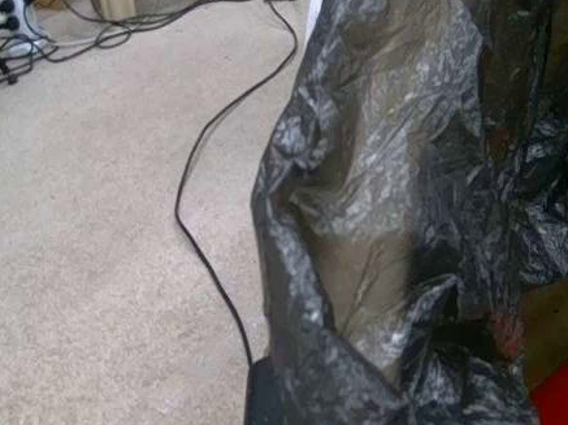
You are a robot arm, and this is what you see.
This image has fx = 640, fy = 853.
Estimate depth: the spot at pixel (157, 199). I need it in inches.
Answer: Around 43.2 inches.
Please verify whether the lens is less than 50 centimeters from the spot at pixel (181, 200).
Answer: Nope.
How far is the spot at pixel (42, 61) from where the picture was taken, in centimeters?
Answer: Around 170.6 centimeters.
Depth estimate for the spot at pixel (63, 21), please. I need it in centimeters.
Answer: Around 192.8 centimeters.
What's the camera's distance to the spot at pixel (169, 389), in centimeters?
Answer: Around 77.2 centimeters.
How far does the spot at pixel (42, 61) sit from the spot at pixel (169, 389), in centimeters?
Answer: Around 115.4 centimeters.
